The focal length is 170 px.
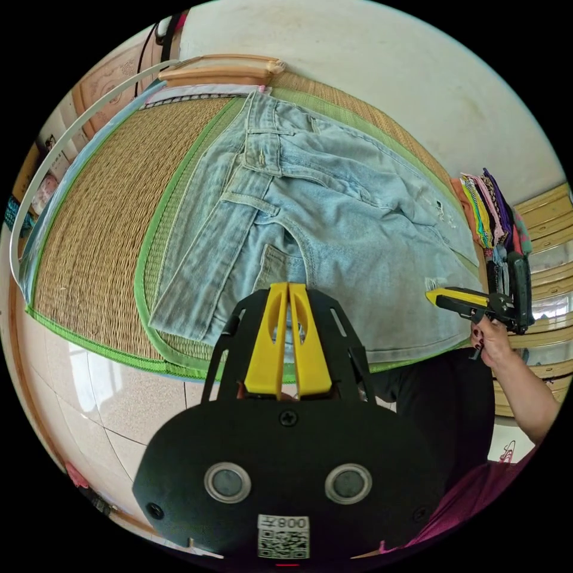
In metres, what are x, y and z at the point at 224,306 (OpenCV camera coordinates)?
(-0.091, 0.021, 0.227)

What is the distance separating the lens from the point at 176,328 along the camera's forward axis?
192mm

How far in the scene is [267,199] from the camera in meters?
0.26

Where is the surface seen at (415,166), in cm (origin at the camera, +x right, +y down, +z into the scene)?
(63.9, -62.7, 55.2)

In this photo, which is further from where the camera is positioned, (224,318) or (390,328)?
(390,328)

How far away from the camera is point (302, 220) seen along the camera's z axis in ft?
0.85

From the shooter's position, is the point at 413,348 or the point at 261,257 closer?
the point at 261,257

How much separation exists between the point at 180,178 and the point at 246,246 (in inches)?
8.09

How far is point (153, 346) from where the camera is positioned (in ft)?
0.65

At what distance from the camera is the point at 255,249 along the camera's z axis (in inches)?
10.01

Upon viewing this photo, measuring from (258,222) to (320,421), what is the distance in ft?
0.89

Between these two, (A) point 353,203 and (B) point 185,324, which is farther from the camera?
(A) point 353,203

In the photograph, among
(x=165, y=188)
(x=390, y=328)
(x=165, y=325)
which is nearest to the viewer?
(x=165, y=325)

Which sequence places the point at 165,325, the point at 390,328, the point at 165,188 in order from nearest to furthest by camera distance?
the point at 165,325
the point at 165,188
the point at 390,328

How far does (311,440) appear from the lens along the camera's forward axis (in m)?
0.04

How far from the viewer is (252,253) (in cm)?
25.3

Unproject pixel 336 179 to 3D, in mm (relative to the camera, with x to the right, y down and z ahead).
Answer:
(112, -257, 326)

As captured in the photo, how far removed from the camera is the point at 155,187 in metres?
0.23

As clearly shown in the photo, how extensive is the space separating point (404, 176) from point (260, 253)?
70.3 centimetres

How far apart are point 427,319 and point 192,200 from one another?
0.62 meters

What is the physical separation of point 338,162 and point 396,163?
44.9 centimetres

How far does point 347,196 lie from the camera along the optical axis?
318 millimetres

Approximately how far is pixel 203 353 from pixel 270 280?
14.8cm
